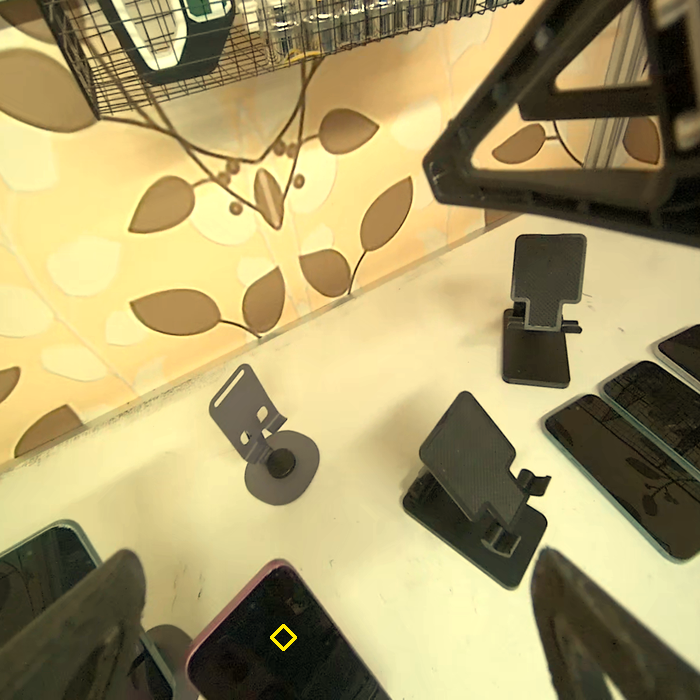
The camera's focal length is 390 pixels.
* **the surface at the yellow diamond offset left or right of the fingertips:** Left 3.0 cm.
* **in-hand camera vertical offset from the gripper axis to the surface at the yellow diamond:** Down 15.1 cm.
